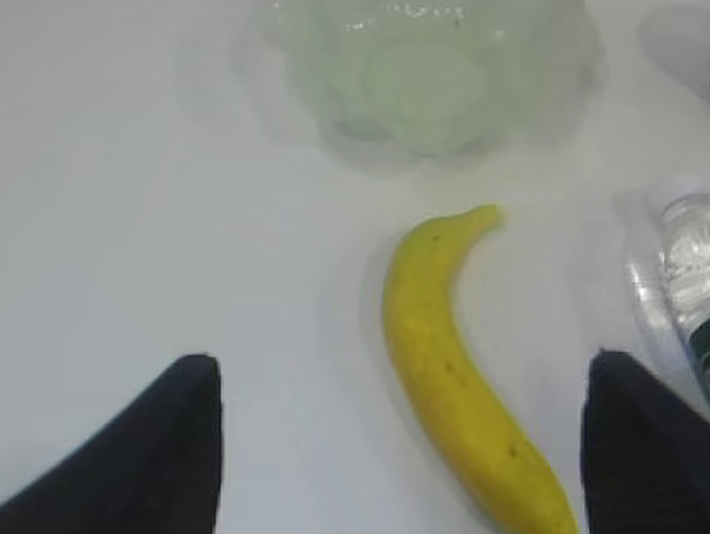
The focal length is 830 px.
camera range to pixel x=478, y=402 ... 0.40 meters
pixel x=272, y=271 distance to camera ... 0.48 meters
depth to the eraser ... not found
banana in view ... yes
